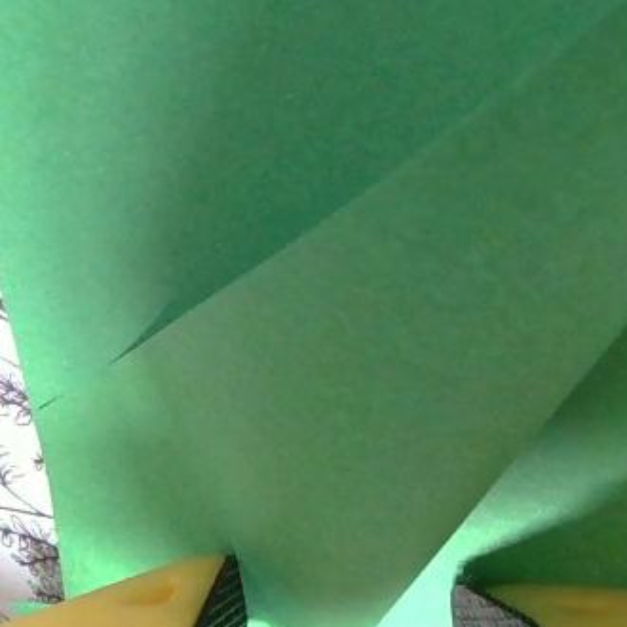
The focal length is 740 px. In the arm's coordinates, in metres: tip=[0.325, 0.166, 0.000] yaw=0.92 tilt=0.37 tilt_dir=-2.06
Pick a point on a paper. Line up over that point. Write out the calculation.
Paper: pixel (329, 228)
Going straight down, the gripper lands at: (379, 586)
Gap right in the picture ~ -0.003 m
Gap up in the picture ~ 0.049 m
Picture right, in the arm's axes = (cos(yaw), sin(yaw)) = (cos(0.92), sin(0.92)) = (0.606, 0.796)
Picture up, in the arm's axes = (-sin(yaw), cos(yaw)) = (-0.796, 0.606)
Move = gap right * picture right + gap up * picture up = -0.003 * (0.606, 0.796) + 0.049 * (-0.796, 0.606) = (-0.041, 0.027) m
New position = tip + move = (0.325, 0.166) + (-0.041, 0.027) = (0.284, 0.193) m
Distance to move = sqrt((-0.041)**2 + 0.027**2) = 0.049 m
Lined up before the move (within 0.02 m)? 0.049 >= 0.02, so no
